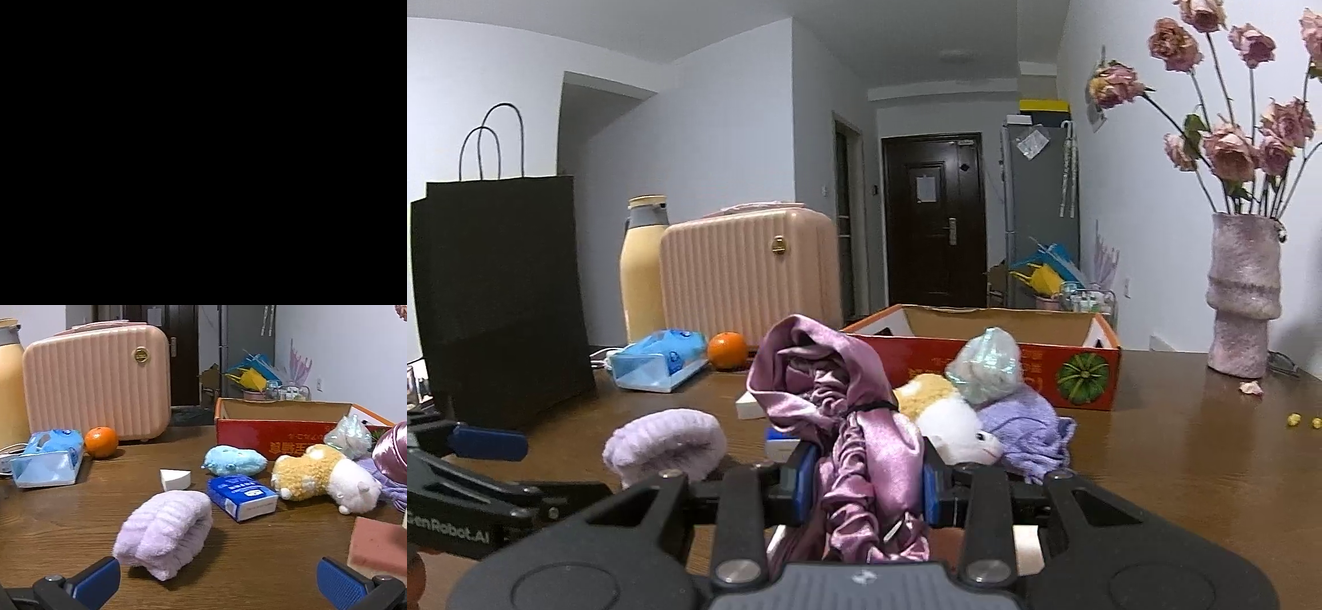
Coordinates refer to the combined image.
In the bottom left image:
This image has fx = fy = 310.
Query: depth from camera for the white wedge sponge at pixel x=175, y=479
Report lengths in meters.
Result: 0.405 meters
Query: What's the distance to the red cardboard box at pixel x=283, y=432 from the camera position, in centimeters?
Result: 49.4 centimeters
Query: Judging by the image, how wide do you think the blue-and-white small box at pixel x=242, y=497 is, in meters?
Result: 0.084 meters
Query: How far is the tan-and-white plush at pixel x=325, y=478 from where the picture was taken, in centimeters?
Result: 36.4 centimeters
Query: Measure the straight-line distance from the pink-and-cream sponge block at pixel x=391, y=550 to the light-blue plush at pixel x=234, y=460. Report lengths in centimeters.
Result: 25.2 centimeters
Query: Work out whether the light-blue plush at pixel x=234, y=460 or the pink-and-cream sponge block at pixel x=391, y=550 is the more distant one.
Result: The light-blue plush
